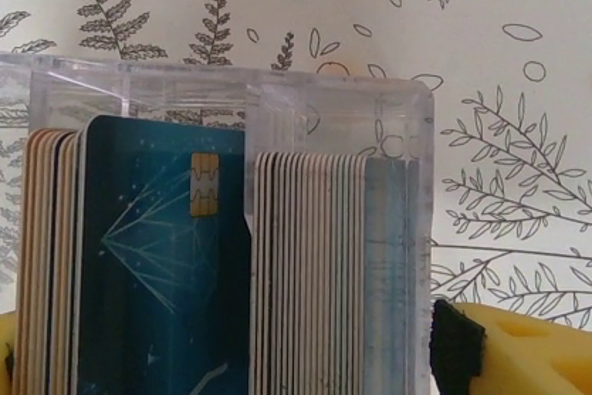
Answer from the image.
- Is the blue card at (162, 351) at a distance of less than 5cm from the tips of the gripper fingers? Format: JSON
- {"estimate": true}
